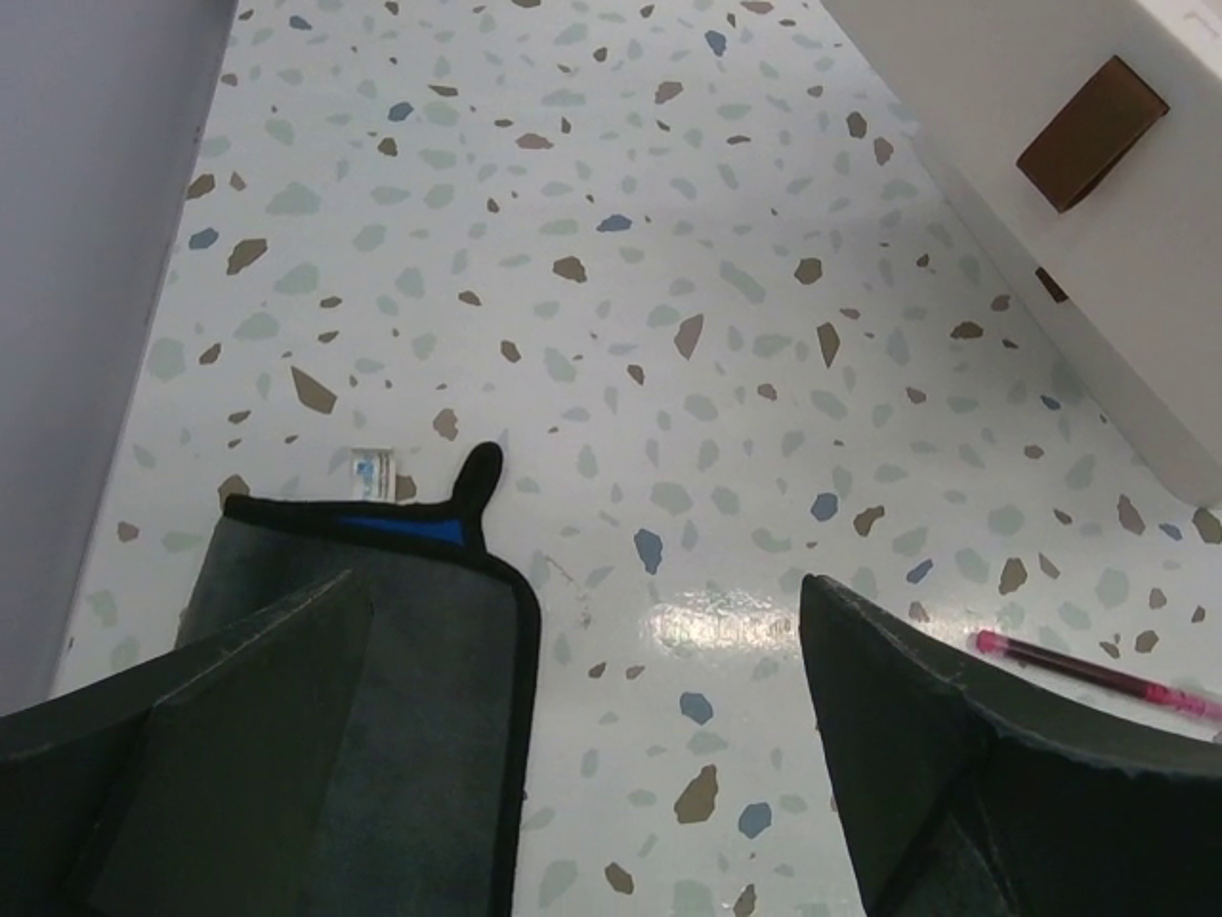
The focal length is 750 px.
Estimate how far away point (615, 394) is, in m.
0.377
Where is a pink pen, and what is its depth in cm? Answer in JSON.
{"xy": [1098, 669], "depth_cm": 33.8}
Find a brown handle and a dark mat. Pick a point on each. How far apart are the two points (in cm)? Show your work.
Brown handle: pixel (1089, 130), depth ≈ 19.7 cm
Dark mat: pixel (382, 669), depth ≈ 31.9 cm
Gap across the image ≈ 28.9 cm
Depth gap = 31.9 - 19.7 = 12.2 cm
Total distance = √(gap across the image² + depth gap²) = √(28.9² + 12.2²) = 31.4 cm
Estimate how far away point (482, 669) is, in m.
0.322
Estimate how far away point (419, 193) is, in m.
0.411
